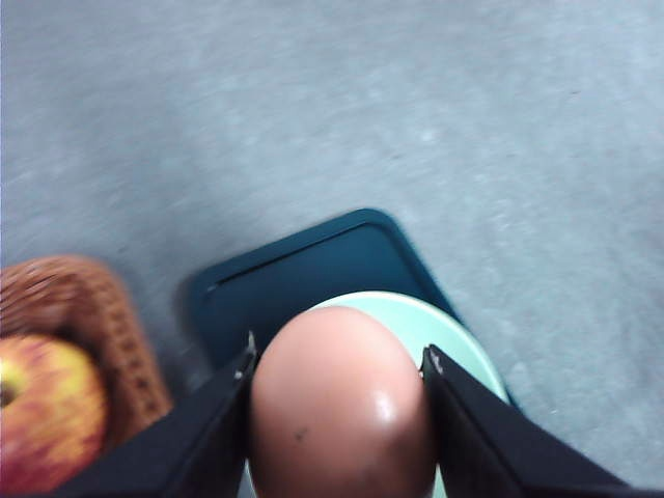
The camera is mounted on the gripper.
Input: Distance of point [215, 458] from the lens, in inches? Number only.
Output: 3.6
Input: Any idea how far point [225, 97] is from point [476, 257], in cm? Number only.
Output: 25.2
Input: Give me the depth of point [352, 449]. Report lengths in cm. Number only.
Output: 9.5
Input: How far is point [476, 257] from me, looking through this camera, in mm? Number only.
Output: 375
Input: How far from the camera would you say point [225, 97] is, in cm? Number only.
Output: 40.8
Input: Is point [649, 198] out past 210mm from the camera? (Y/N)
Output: Y
